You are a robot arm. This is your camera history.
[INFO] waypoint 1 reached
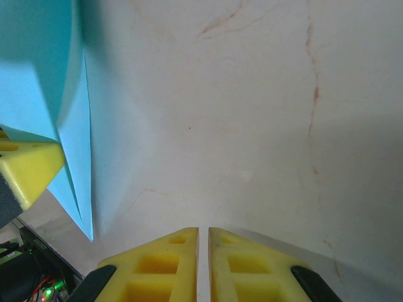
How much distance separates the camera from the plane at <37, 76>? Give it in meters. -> 0.127
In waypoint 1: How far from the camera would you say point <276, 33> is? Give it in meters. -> 0.071
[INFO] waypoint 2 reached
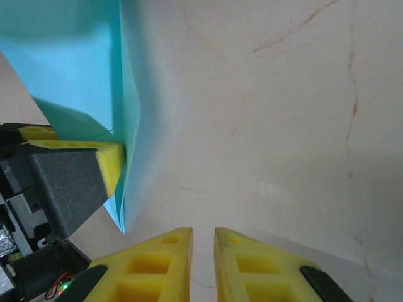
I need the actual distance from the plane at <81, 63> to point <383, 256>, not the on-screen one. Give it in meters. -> 0.175
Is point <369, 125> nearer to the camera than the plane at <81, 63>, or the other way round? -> point <369, 125>
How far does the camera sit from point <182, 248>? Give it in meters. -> 0.074
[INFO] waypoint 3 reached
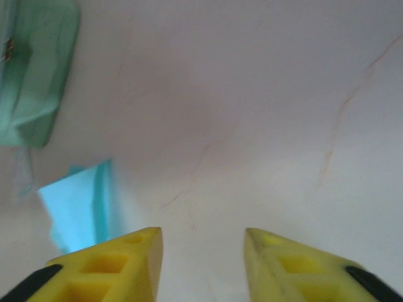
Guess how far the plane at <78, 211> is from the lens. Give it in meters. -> 0.295
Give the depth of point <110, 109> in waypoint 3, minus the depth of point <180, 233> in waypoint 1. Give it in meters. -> 0.237
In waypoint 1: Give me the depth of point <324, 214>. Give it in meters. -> 0.077
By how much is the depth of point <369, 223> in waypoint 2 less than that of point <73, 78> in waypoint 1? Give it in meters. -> 0.054
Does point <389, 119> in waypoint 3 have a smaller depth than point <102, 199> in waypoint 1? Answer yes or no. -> yes
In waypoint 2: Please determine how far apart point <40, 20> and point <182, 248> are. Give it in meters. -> 0.141
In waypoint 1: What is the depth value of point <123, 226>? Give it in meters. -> 0.175
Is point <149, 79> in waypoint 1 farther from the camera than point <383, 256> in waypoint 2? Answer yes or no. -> yes
